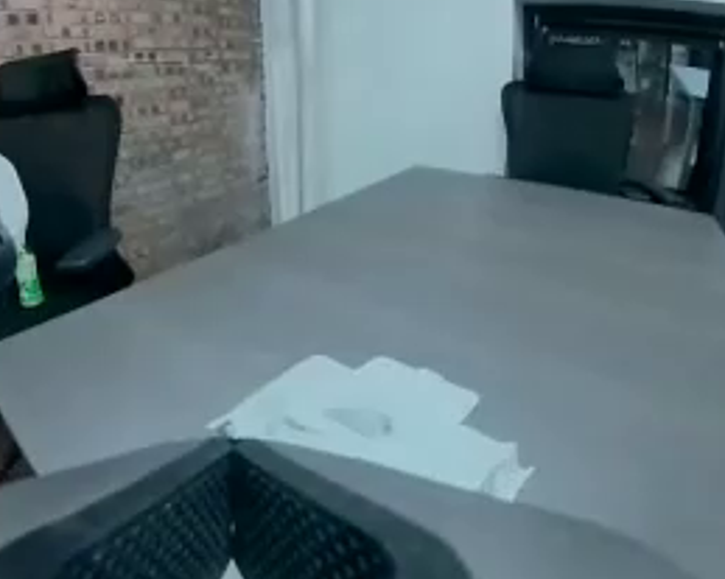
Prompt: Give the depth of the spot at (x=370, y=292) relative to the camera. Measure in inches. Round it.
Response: The camera is separated from the spot at (x=370, y=292) by 21 inches.

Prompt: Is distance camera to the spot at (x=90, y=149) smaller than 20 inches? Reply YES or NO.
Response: NO

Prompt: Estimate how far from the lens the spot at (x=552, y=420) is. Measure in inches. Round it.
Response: The camera sees the spot at (x=552, y=420) at a depth of 14 inches.

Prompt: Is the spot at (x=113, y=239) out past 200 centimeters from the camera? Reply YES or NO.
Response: NO

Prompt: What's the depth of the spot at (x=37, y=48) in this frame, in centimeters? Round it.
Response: From the lens, the spot at (x=37, y=48) is about 104 centimeters away.

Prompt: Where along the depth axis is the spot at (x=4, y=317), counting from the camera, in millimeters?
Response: The range from the camera to the spot at (x=4, y=317) is 859 millimeters.

